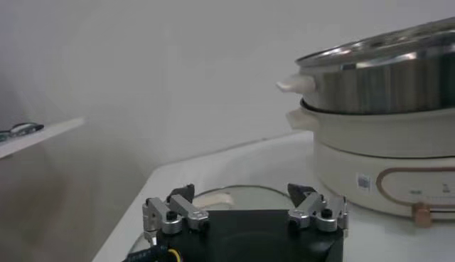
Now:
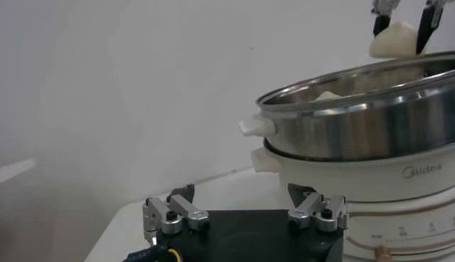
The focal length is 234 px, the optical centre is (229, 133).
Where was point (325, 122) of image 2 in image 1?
[368, 74]
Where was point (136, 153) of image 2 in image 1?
[174, 117]
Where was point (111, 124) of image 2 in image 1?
[152, 89]
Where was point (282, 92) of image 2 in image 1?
[323, 55]
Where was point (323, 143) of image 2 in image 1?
[366, 96]
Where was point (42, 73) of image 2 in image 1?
[91, 39]
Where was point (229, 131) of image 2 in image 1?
[263, 99]
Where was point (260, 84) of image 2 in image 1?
[297, 51]
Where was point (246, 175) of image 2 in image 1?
[278, 142]
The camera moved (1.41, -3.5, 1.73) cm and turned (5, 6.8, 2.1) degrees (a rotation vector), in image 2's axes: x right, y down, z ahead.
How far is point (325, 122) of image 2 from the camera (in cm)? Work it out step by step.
In image 1: (368, 74)
Lens distortion: small
With the camera's turn undone = (368, 74) rotated by (-5, -6.8, -2.1) degrees = (329, 94)
Shift in y = 94 - 122 = -28 px
Pixels from centre = 94 - 133 = -39 px
Depth = (focal length * move down - pixels from centre * move ahead) / shift = (234 * (-3.5) - (-39) * 1.73) / (-28) = (-819 - (-67.47)) / (-28) = -751.53 / (-28) = 26.8 cm
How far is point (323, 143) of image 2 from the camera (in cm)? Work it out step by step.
In image 1: (366, 96)
Lens distortion: small
With the camera's turn undone = (366, 96) rotated by (-5, -6.8, -2.1) degrees = (329, 114)
Shift in y = 114 - 143 = -29 px
Pixels from centre = 114 - 133 = -19 px
Depth = (focal length * move down - pixels from centre * move ahead) / shift = (234 * (-3.5) - (-19) * 1.73) / (-29) = (-819 - (-32.87)) / (-29) = -786.13 / (-29) = 27.1 cm
